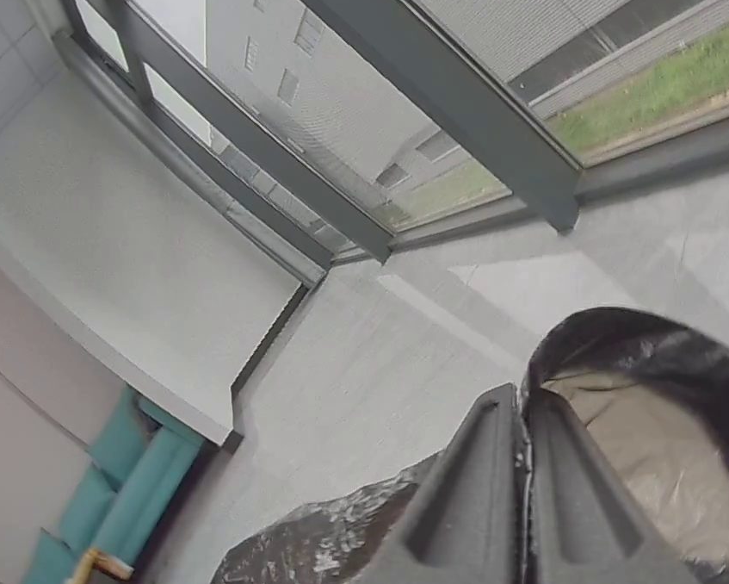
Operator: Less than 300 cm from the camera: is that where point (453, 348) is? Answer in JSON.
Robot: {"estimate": true}
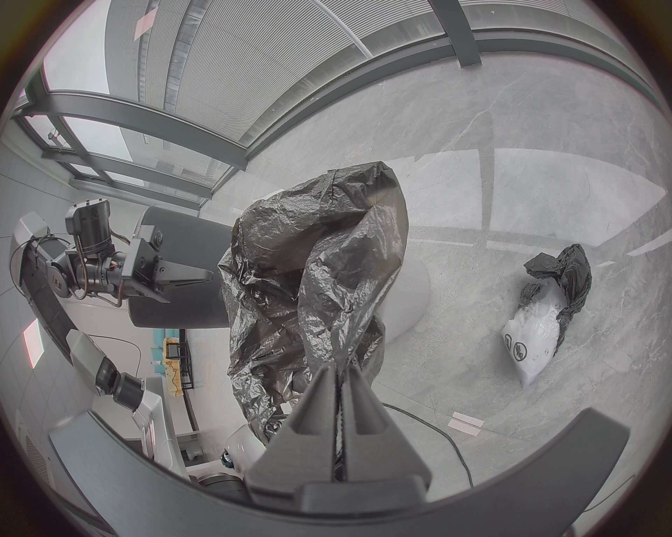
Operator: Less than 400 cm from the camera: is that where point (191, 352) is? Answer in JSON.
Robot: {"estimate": true}
